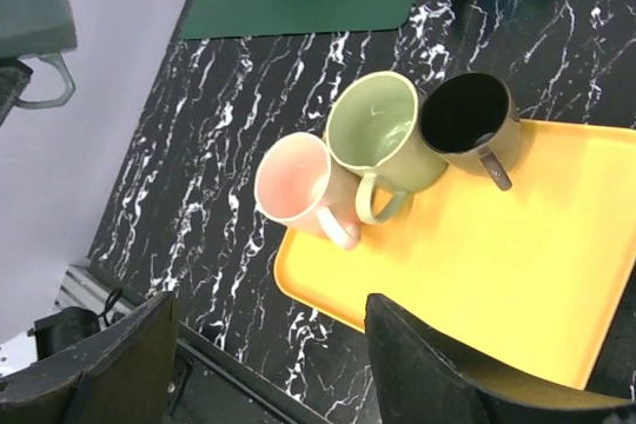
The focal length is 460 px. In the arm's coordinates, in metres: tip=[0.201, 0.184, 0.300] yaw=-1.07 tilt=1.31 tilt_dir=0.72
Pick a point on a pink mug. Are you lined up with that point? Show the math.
Pink mug: at (306, 192)
Where the gripper would land, going straight down: (509, 368)
Gap right in the picture ≈ -0.156 m
Gap up in the picture ≈ 0.188 m
Picture right, in the arm's axes = (cos(yaw), sin(yaw)) = (cos(-1.07), sin(-1.07)) = (0.480, -0.877)
Picture up, in the arm's axes = (-sin(yaw), cos(yaw)) = (0.877, 0.480)
Move = gap right * picture right + gap up * picture up = -0.156 * (0.480, -0.877) + 0.188 * (0.877, 0.480) = (0.090, 0.227) m
Target = tip + move = (0.201, 0.184) + (0.090, 0.227) = (0.291, 0.411) m
Length of the move = sqrt(0.090^2 + 0.227^2) = 0.244 m
Lined up (within 0.02 m)? 0.244 >= 0.02, so no
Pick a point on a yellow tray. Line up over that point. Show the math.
Yellow tray: at (518, 271)
Where the gripper would land, going straight down: (509, 368)
Gap right in the picture ≈ 0.021 m
Gap up in the picture ≈ 0.073 m
Picture right, in the arm's axes = (cos(yaw), sin(yaw)) = (cos(-1.07), sin(-1.07)) = (0.480, -0.877)
Picture up, in the arm's axes = (-sin(yaw), cos(yaw)) = (0.877, 0.480)
Move = gap right * picture right + gap up * picture up = 0.021 * (0.480, -0.877) + 0.073 * (0.877, 0.480) = (0.074, 0.017) m
Target = tip + move = (0.201, 0.184) + (0.074, 0.017) = (0.275, 0.201) m
Length of the move = sqrt(0.074^2 + 0.017^2) = 0.076 m
Lined up already (within 0.02 m)? 0.076 >= 0.02, so no
